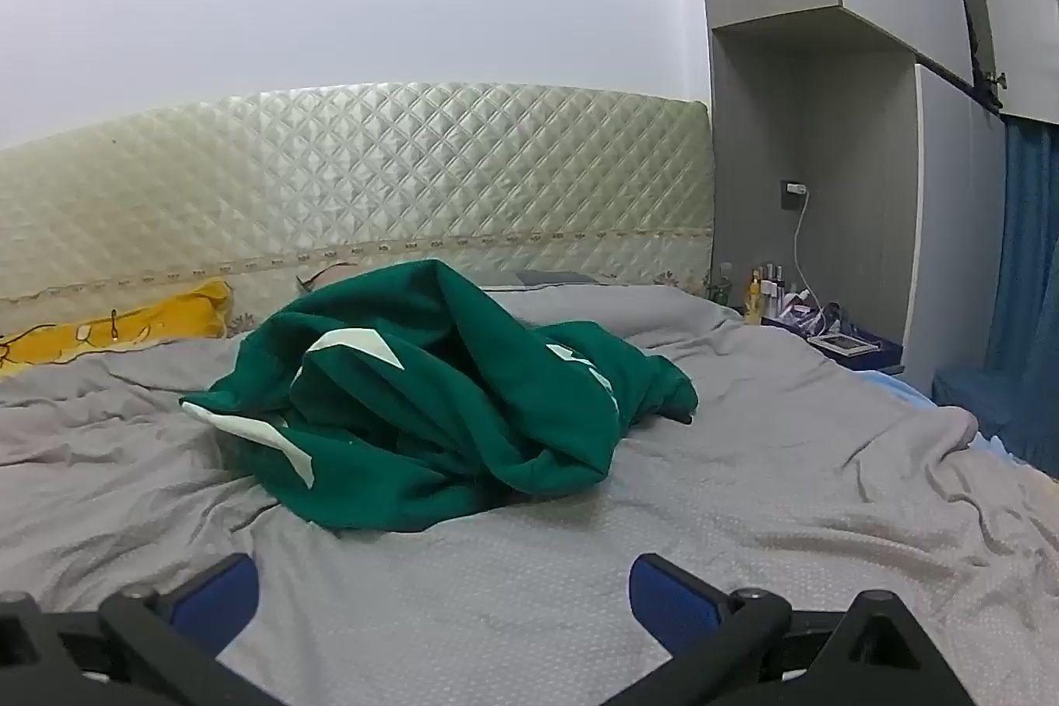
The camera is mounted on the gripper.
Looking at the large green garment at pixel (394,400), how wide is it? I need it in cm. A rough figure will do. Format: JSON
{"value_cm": 22}
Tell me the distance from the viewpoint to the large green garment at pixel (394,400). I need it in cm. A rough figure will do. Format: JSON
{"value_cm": 46}
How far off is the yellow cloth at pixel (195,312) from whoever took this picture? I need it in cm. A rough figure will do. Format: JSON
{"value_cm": 101}
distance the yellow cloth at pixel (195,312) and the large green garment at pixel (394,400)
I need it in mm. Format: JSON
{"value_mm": 729}
